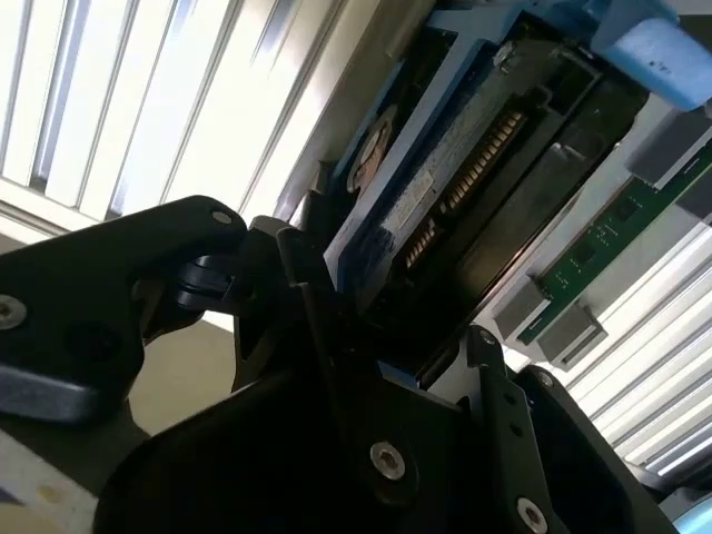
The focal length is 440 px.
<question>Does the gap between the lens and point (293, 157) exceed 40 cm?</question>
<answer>Nope.</answer>
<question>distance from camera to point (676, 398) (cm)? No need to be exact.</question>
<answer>Close to 32 cm.</answer>
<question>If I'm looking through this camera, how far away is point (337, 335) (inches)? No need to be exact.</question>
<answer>Its depth is about 3 in.</answer>
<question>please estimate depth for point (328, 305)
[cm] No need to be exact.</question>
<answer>Maybe 10 cm.</answer>
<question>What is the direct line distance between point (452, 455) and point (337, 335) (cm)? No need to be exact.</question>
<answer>My estimate is 3 cm.</answer>
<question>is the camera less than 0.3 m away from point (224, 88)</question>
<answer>Yep.</answer>
